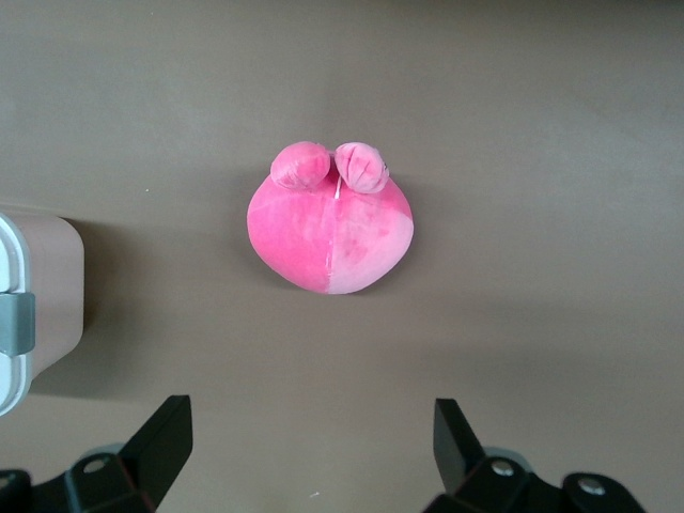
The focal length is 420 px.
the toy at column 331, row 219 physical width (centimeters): 18
